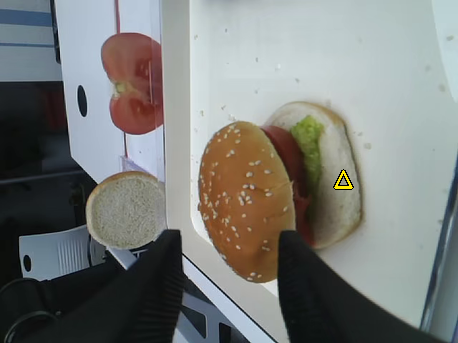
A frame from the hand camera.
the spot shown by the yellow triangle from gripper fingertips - 0.095 m
